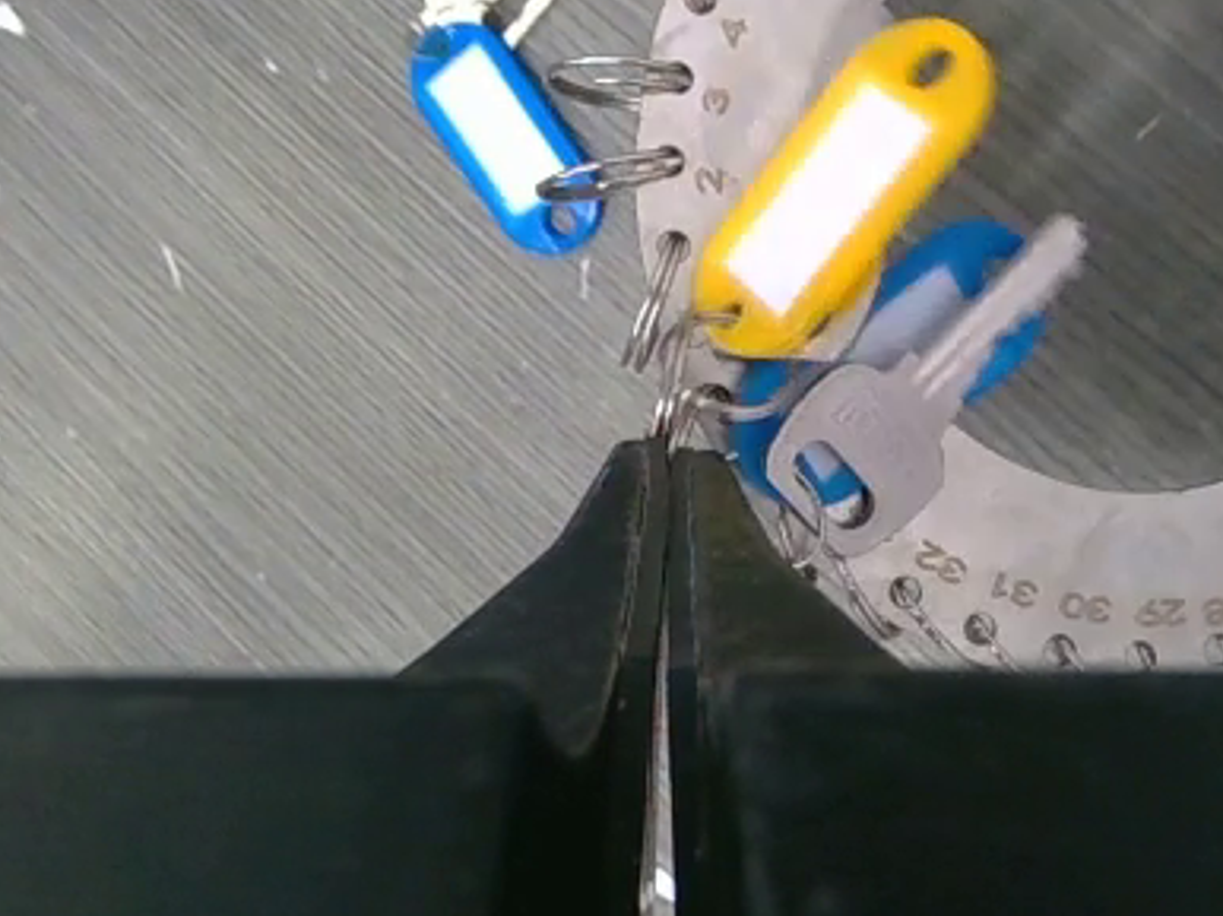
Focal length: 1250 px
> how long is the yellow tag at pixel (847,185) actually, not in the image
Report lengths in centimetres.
I'd put the yellow tag at pixel (847,185) at 4.8 cm.
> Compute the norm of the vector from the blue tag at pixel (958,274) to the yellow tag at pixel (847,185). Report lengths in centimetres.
It comes to 3.2 cm.
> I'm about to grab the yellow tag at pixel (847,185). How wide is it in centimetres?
Just about 1.9 cm.
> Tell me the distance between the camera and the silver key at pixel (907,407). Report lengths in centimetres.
The camera is 16.5 cm from the silver key at pixel (907,407).
